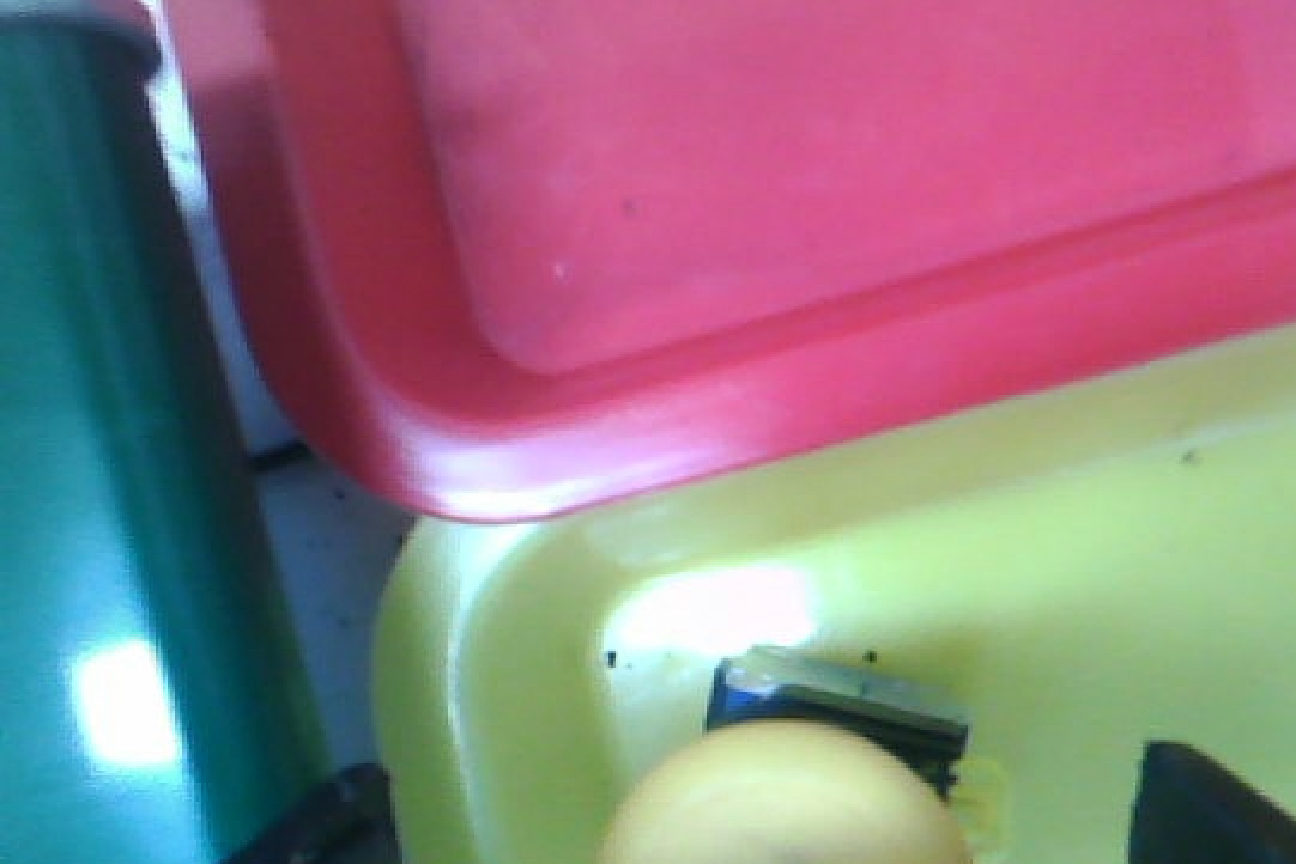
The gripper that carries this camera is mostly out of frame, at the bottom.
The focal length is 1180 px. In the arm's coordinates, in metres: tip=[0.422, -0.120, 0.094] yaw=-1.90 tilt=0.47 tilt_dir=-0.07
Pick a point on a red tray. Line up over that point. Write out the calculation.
Red tray: pixel (578, 240)
Where the gripper would land: (789, 848)
Gap right in the picture: about -0.040 m
Gap up in the picture: about 0.086 m
Picture right, in the arm's axes = (cos(yaw), sin(yaw)) = (cos(-1.90), sin(-1.90)) = (-0.323, -0.946)
Picture up, in the arm's axes = (-sin(yaw), cos(yaw)) = (0.946, -0.323)
Move = gap right * picture right + gap up * picture up = -0.040 * (-0.323, -0.946) + 0.086 * (0.946, -0.323) = (0.094, 0.010) m
New position = tip + move = (0.422, -0.120) + (0.094, 0.010) = (0.516, -0.110) m
Length of the move = sqrt(0.094^2 + 0.010^2) = 0.095 m
Lined up already (within 0.02 m)? 0.095 >= 0.02, so no
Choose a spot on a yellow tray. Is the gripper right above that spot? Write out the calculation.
Yellow tray: pixel (1249, 551)
Where the gripper would land: (789, 848)
Gap right in the picture: about 0.063 m
Gap up in the picture: about 0.032 m
Picture right, in the arm's axes = (cos(yaw), sin(yaw)) = (cos(-1.90), sin(-1.90)) = (-0.323, -0.946)
Picture up, in the arm's axes = (-sin(yaw), cos(yaw)) = (0.946, -0.323)
Move = gap right * picture right + gap up * picture up = 0.063 * (-0.323, -0.946) + 0.032 * (0.946, -0.323) = (0.010, -0.070) m
New position = tip + move = (0.422, -0.120) + (0.010, -0.070) = (0.432, -0.190) m
Length of the move = sqrt(0.010^2 + (-0.070)^2) = 0.071 m
Lined up (within 0.02 m)? 0.071 >= 0.02, so no
